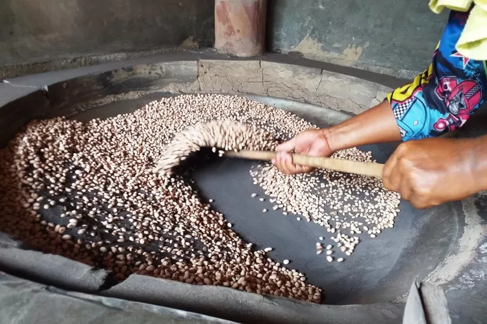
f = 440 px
So how far away from us is the wooden stir stick in this picture?
[a] 463 mm [b] 256 mm [c] 1515 mm [d] 838 mm
=> d
